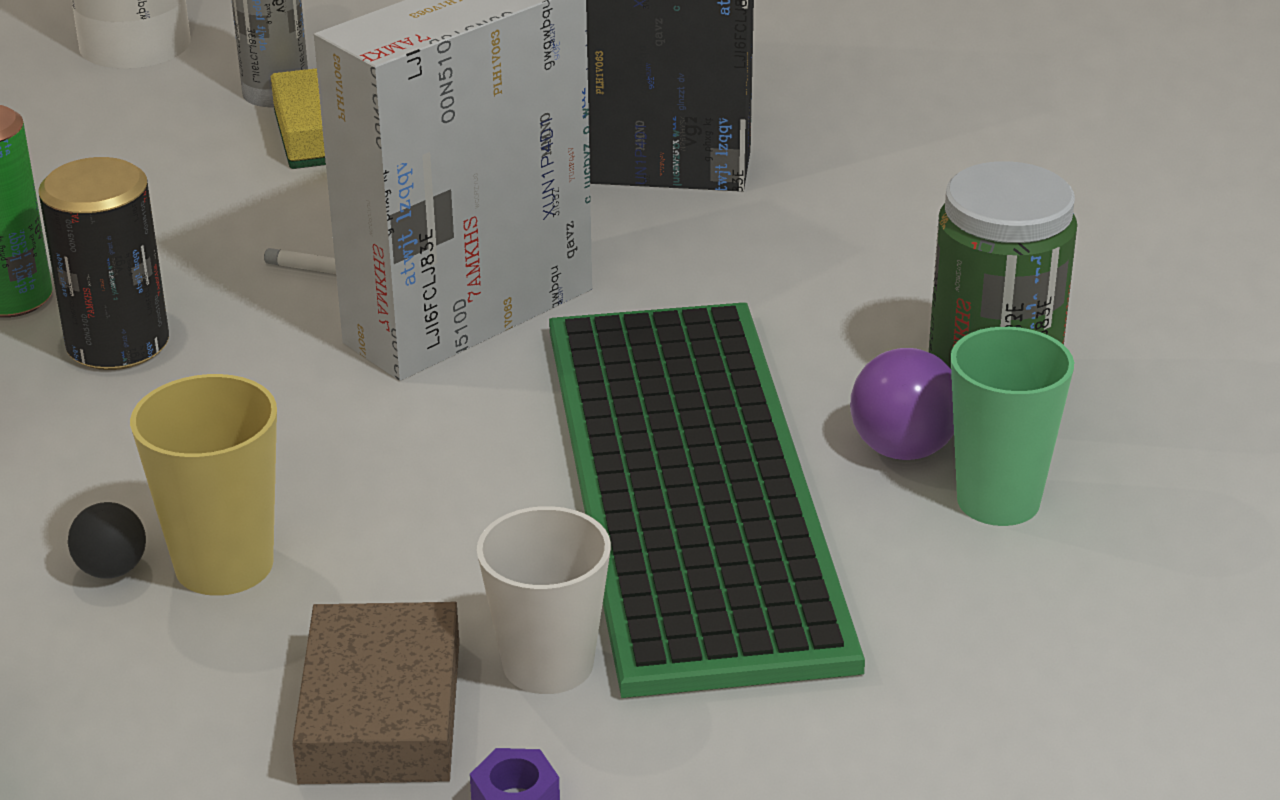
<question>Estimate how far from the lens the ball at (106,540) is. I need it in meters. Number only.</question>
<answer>1.30</answer>
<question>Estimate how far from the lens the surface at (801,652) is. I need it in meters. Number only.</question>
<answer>1.24</answer>
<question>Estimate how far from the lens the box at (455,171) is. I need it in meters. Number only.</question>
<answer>1.44</answer>
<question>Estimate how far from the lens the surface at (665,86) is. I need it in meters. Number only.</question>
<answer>1.64</answer>
